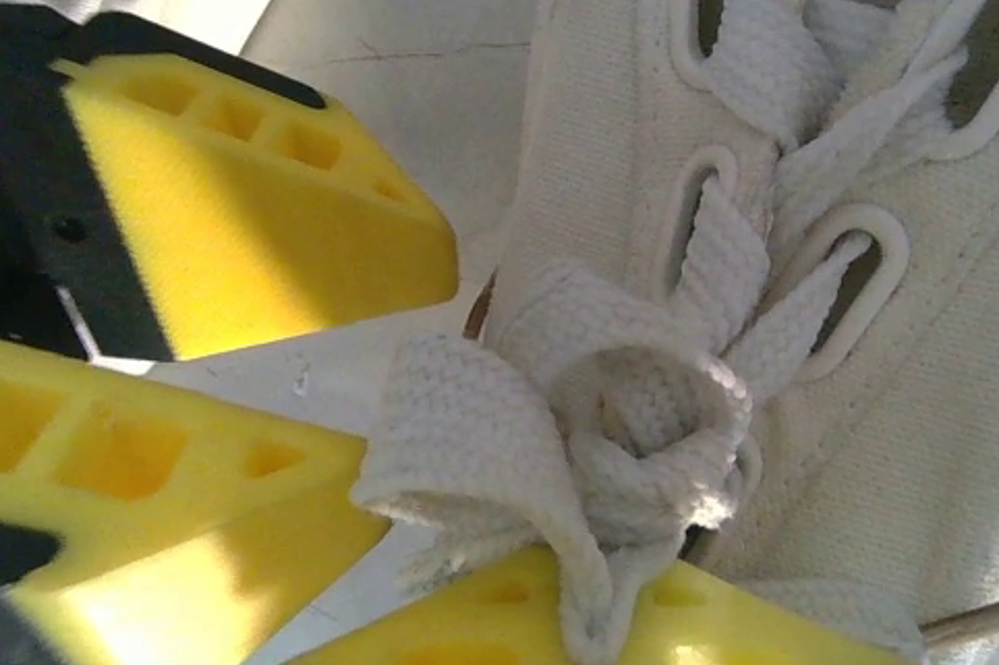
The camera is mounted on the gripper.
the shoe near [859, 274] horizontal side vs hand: right
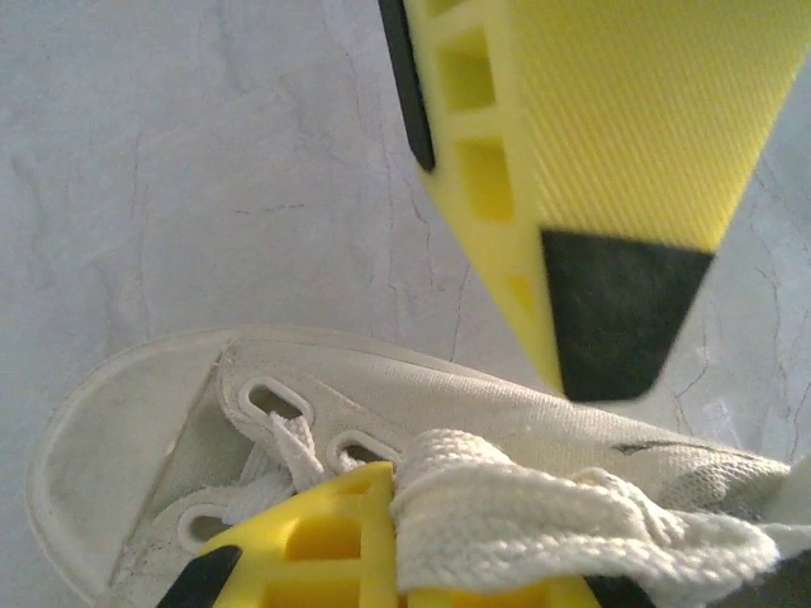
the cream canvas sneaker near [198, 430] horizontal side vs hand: left
